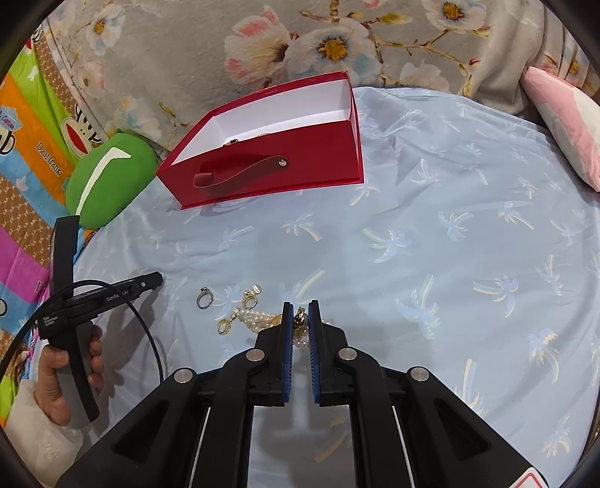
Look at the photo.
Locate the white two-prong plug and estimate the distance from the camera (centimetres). Not in view.
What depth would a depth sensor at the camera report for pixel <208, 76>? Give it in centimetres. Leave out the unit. 42.8
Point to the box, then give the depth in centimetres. <270, 150>, 27.3 centimeters
